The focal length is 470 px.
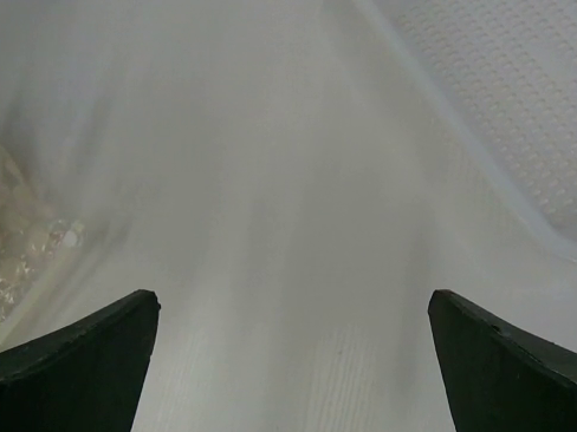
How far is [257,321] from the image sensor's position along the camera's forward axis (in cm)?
41.3

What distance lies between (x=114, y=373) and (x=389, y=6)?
1.461ft

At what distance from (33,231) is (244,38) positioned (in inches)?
12.47

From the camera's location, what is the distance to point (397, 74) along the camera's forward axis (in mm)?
442

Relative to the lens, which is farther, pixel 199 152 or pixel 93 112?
pixel 93 112

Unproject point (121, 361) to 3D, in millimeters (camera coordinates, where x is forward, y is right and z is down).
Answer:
(119, -43, 38)

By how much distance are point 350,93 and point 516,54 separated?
0.151 m

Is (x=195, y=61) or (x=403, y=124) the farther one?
(x=195, y=61)

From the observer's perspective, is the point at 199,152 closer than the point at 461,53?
No

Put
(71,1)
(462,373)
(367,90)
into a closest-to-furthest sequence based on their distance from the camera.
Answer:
(462,373) < (367,90) < (71,1)

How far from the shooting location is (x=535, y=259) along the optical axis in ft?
1.175

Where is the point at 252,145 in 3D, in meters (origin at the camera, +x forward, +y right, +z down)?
(0.468, -0.036, -0.070)

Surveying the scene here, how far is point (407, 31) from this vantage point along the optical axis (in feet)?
1.468

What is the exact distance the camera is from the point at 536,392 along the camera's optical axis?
8.2 centimetres

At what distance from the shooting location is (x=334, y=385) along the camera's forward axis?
376 mm

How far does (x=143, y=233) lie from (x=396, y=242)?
10.01 inches

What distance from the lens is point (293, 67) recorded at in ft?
1.578

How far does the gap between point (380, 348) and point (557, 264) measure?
154 millimetres

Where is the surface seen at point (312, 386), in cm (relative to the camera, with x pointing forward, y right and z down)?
(38.1, 2.0, 14.3)

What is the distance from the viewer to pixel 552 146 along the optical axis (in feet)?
1.236

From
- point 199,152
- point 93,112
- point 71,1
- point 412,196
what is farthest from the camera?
point 71,1

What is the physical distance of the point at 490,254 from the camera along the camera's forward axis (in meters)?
0.369

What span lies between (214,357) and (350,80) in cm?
29.2
